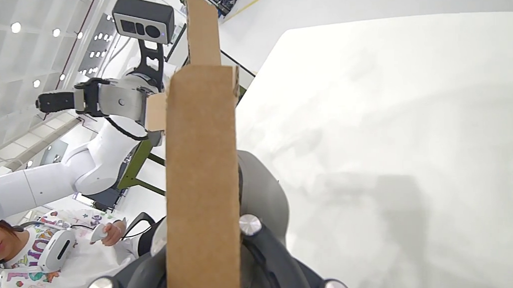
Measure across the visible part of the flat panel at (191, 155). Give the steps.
True size ≈ 2.3 cm
Edge pixels: (165, 156), (237, 154)
Size in pixels = √((237 − 165)² + (156 − 154)²) = 72 px
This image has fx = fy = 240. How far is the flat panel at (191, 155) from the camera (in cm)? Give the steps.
Depth = focal length × true size ÷ size in pixels = 240 × 2.3 ÷ 72 = 7.7 cm
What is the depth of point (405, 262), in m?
0.190
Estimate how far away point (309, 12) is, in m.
1.771
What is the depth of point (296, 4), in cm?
202.1
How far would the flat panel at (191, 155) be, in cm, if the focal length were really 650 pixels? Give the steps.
Depth = focal length × true size ÷ size in pixels = 650 × 2.3 ÷ 72 = 20.8 cm
